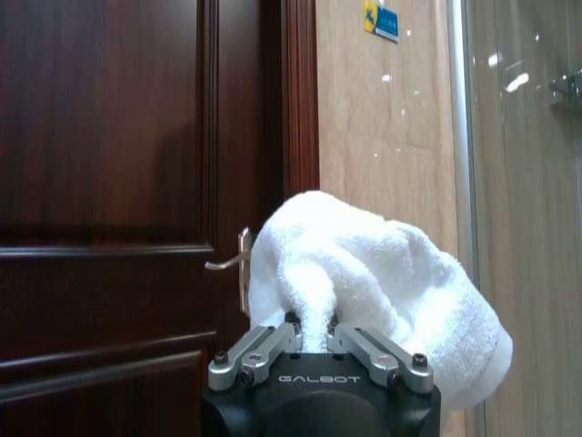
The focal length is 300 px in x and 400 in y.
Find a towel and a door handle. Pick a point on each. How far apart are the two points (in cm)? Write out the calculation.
Towel: at (328, 257), depth: about 19.2 cm
Door handle: at (245, 237), depth: about 67.1 cm
Gap across the image: about 13.0 cm
Depth gap = 67.1 - 19.2 = 47.9 cm
Distance = sqrt(gap across the image^2 + depth gap^2) = sqrt(13.0^2 + 47.9^2) = 49.6 cm
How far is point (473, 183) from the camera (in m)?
0.847
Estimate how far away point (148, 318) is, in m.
0.580
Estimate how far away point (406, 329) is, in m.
0.205
